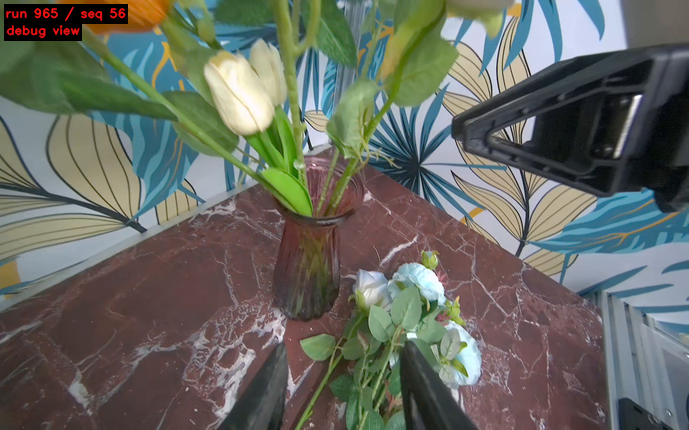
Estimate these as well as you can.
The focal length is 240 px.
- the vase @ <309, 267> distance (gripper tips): 0.197 meters
